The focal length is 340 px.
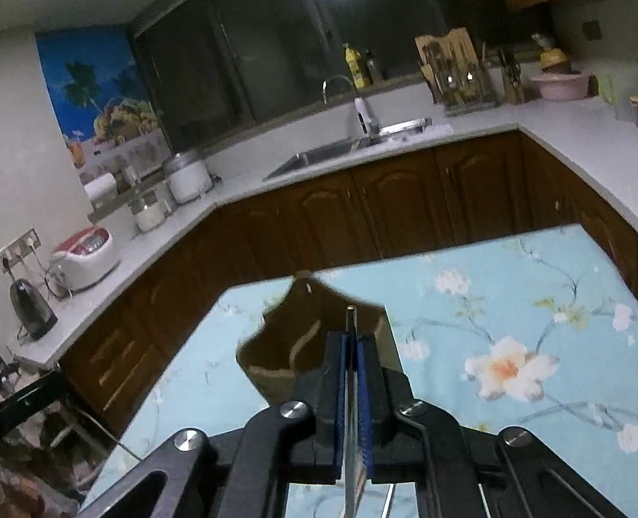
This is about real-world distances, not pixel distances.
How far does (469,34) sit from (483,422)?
6.270 feet

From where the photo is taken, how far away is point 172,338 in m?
1.27

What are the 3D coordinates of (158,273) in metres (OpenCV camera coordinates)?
(-0.646, 0.061, 1.271)

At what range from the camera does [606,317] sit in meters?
0.32

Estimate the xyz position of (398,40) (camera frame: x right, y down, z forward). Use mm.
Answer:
(420, -1225, 1591)

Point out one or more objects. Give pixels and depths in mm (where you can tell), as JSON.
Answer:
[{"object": "holder", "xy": [295, 350], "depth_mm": 309}, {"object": "thin metal chopstick", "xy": [351, 428]}]

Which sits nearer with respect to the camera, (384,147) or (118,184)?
(384,147)

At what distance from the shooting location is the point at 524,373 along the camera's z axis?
0.32 m

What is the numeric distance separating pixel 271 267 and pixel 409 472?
1.72 metres

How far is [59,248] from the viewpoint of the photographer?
3.702 ft

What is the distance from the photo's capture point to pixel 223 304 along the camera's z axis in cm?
74.3

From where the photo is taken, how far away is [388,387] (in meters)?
0.09

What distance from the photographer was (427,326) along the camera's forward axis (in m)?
0.46

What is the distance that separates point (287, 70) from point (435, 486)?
7.223ft

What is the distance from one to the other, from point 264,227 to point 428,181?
793mm

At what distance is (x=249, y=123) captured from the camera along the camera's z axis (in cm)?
212.1

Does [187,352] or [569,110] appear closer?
[187,352]

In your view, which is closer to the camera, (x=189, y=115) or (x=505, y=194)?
(x=505, y=194)
